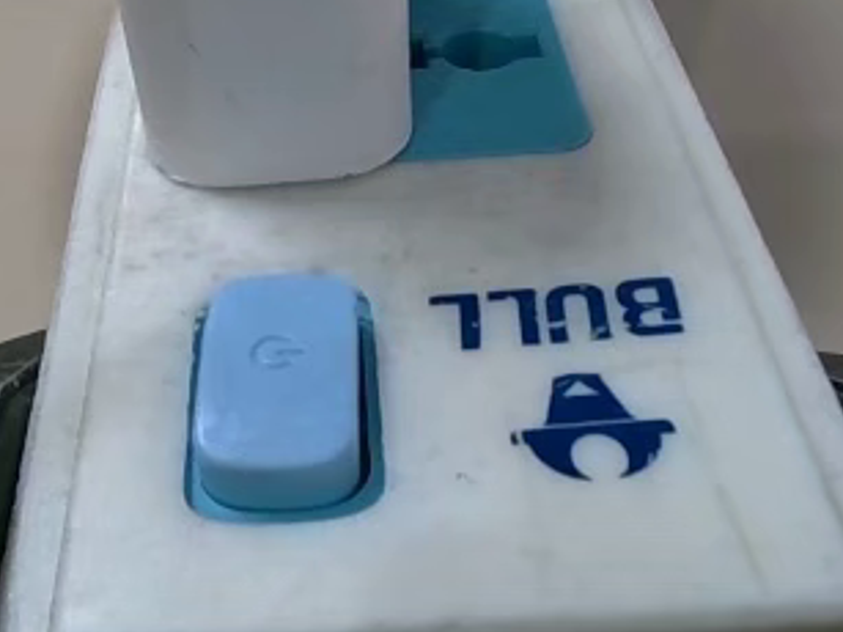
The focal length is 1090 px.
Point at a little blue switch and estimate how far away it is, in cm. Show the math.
Pixel: (275, 435)
Opposite edges: (196, 392), (358, 392)
Apparent size = 358 - 196 = 162 px
Physical size: about 1.0 cm
Depth = focal length * physical size / apparent size = 1090 * 1.0 / 162 = 6.7 cm
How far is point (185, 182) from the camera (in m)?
0.088
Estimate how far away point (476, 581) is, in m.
0.062
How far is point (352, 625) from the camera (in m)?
0.061
